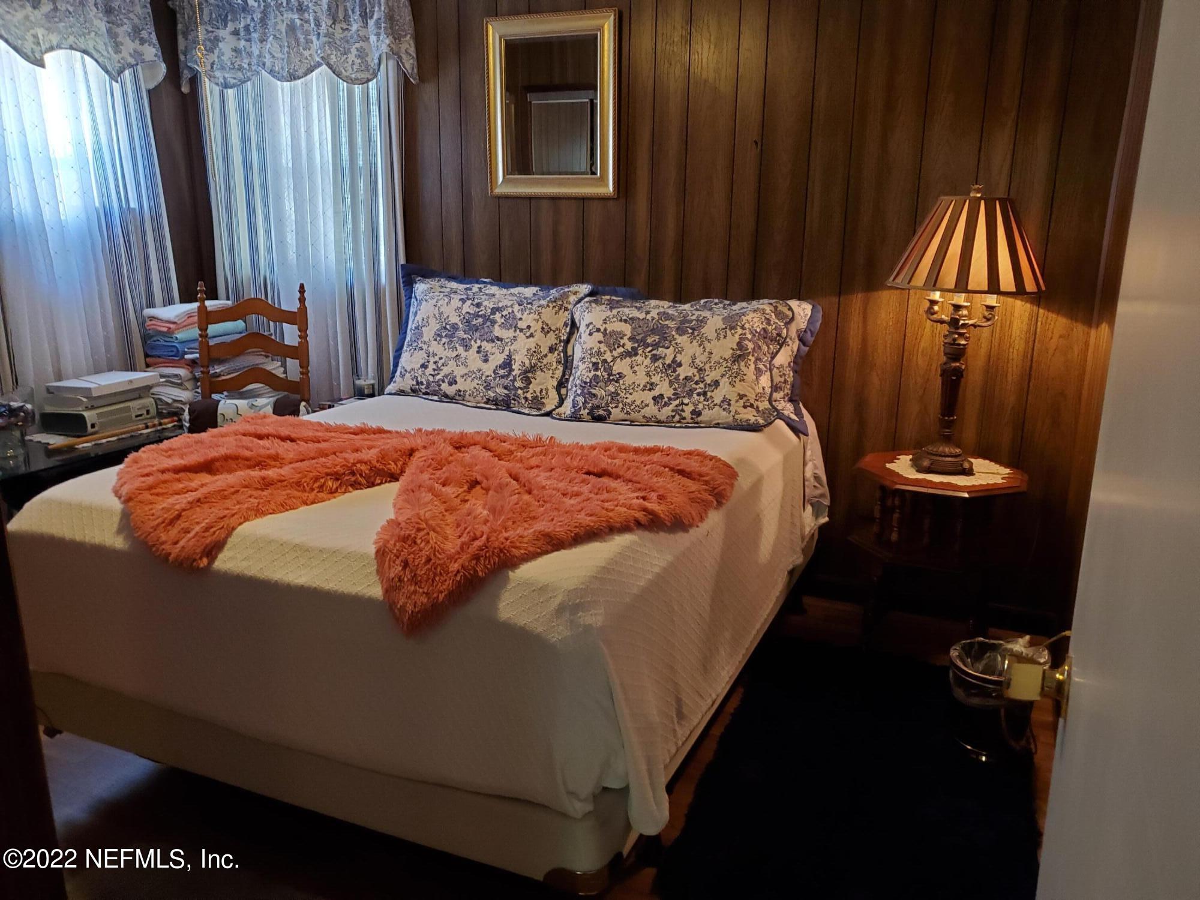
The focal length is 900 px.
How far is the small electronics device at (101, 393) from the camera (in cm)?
316.8
